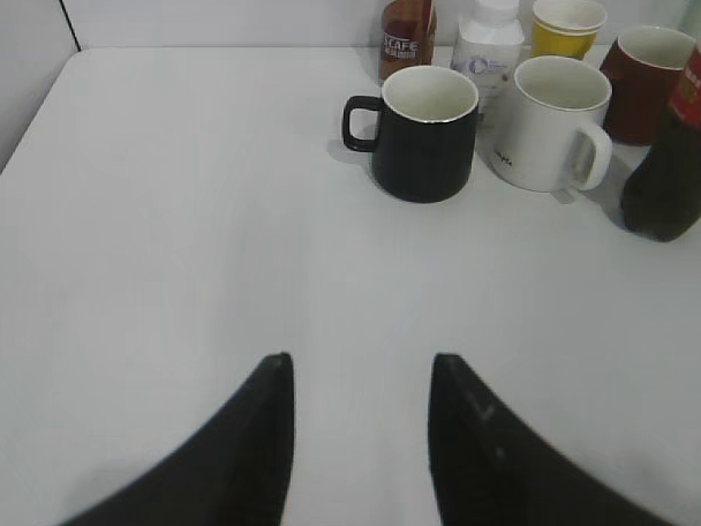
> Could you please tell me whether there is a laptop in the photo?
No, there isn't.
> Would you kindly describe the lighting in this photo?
The lighting is fairly bright and even, with only soft shadows.
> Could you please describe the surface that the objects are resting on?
The objects are resting on a plain, smooth white surface.
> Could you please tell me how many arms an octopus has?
Eight arms
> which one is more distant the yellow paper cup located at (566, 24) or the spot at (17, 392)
yellow paper cup located at (566, 24)
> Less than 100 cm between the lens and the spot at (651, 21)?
yes
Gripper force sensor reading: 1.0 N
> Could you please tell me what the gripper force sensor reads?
1.0 N
